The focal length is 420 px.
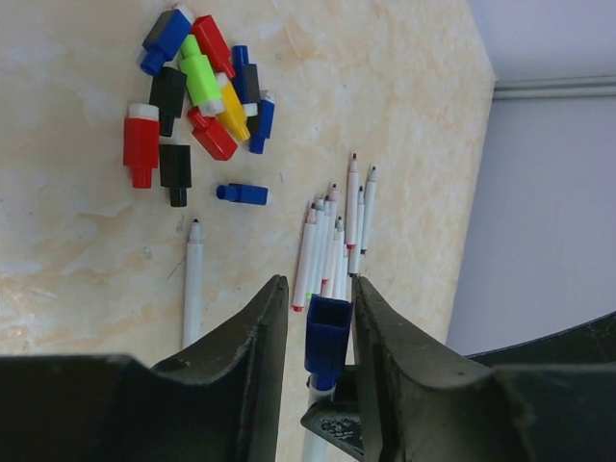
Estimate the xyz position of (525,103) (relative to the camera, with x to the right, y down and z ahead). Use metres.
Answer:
(0.417, -0.245, 0.782)

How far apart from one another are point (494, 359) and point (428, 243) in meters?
0.443

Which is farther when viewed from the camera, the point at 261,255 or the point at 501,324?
the point at 501,324

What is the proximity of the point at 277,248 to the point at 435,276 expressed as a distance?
0.380 meters

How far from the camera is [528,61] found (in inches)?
27.48

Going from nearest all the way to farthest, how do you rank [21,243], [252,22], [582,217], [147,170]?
[21,243] < [147,170] < [252,22] < [582,217]

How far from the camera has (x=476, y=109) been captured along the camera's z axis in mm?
682

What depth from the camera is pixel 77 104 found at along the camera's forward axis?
0.186m

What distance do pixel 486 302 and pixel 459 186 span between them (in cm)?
23.4

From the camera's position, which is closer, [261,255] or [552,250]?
[261,255]

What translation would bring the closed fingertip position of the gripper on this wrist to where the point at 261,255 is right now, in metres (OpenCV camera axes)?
(-0.037, -0.002, 0.150)

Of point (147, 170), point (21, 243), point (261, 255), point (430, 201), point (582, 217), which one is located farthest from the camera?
point (582, 217)

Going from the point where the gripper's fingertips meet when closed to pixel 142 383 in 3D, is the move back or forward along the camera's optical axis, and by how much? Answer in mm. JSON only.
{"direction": "back", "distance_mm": 115}

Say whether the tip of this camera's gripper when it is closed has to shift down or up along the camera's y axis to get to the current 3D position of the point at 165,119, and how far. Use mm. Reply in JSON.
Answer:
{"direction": "up", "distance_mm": 76}

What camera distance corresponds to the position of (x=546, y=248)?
71.1 centimetres

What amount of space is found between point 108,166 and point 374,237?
11.63 inches

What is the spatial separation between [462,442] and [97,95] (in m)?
0.206

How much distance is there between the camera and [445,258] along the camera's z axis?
0.652m

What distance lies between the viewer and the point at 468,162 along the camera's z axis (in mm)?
684

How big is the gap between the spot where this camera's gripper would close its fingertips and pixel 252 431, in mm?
83

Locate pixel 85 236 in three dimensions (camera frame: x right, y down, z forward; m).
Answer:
(-0.105, 0.002, 0.197)

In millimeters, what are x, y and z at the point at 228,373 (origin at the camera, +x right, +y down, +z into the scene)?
(-12, 21, 62)

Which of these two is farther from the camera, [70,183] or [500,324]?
[500,324]

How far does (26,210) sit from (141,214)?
0.053 meters

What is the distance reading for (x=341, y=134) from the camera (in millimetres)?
360

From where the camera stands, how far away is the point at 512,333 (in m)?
0.715

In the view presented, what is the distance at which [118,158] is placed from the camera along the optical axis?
0.673 feet
